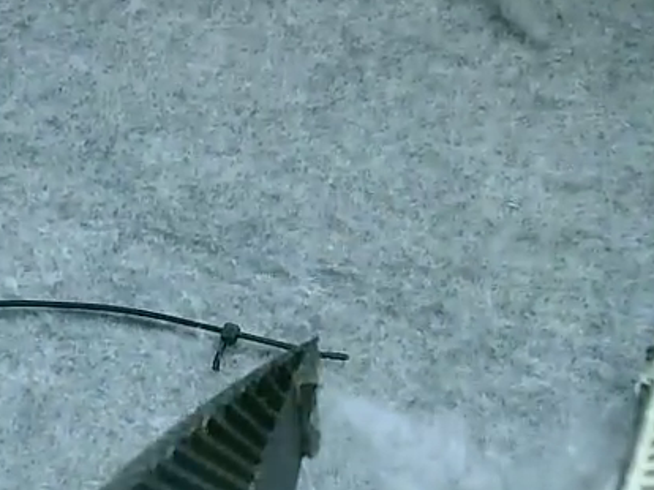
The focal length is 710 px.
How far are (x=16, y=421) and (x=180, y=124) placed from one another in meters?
0.103

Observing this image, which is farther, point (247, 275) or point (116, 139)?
point (116, 139)

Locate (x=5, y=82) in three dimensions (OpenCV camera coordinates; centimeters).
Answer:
(-10.9, -5.5, 24.6)

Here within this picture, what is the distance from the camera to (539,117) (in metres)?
0.224

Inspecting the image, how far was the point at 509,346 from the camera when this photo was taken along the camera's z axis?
7.81 inches

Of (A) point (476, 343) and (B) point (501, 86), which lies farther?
(B) point (501, 86)

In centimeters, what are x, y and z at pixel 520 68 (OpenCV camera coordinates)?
(6.2, -5.7, 23.1)

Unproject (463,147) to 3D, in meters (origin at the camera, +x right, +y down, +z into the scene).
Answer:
(0.043, -0.030, 0.222)

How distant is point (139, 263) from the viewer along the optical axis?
21.8cm

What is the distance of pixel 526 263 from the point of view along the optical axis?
0.207 meters

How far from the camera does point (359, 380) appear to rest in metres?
0.199

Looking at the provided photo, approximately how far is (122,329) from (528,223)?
0.124 meters

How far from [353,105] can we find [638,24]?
9.7 centimetres

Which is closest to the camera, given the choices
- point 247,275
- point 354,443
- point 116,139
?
point 354,443

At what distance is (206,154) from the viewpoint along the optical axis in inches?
9.03

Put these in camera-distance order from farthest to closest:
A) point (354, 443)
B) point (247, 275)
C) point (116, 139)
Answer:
1. point (116, 139)
2. point (247, 275)
3. point (354, 443)

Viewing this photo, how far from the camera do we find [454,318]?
0.665 feet

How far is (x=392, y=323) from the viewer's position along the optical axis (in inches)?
8.02

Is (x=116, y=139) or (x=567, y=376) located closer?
(x=567, y=376)

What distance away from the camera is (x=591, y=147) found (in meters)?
0.218

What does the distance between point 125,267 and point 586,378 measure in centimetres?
13.7

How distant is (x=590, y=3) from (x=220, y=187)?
0.446 ft

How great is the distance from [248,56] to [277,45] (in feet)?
0.034
